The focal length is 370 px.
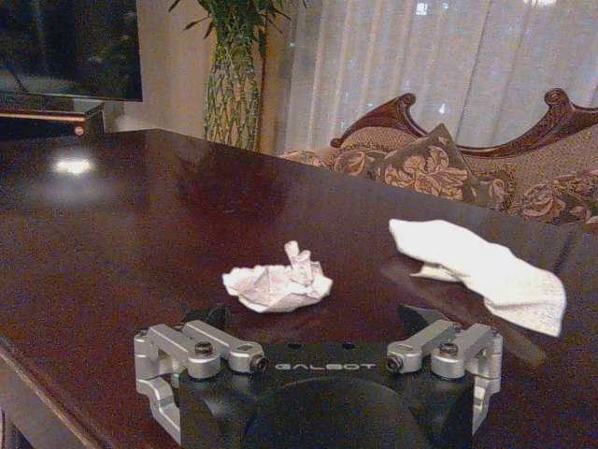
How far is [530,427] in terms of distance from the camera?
0.165 meters

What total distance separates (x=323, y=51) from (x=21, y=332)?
2595 mm

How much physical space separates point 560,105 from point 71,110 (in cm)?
248.7

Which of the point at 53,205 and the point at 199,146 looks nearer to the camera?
the point at 53,205

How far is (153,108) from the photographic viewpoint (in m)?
2.594

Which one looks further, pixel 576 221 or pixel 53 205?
pixel 576 221

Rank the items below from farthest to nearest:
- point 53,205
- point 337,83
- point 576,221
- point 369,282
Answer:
point 337,83 > point 576,221 > point 53,205 > point 369,282

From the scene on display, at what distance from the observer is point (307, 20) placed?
2.450 m

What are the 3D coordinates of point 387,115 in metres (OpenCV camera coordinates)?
(0.439, -0.530, 1.742)

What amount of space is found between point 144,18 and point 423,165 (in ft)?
6.792

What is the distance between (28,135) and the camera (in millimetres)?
1894

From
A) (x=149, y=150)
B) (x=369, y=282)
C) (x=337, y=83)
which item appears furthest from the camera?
(x=337, y=83)

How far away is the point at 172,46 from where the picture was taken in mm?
2559

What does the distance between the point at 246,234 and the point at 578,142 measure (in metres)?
1.555

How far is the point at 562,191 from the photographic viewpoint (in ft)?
4.026

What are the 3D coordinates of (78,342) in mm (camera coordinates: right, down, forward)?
(-113, 60, 188)

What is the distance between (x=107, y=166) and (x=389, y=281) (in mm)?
407

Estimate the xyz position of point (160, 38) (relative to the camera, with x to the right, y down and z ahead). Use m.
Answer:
(-0.918, -1.279, 2.470)

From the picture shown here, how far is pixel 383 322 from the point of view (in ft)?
0.751

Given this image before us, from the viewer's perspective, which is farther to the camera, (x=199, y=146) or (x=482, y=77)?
(x=482, y=77)

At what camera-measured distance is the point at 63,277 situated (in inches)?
9.52

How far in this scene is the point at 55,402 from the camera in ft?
0.518

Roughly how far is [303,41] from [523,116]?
1468mm
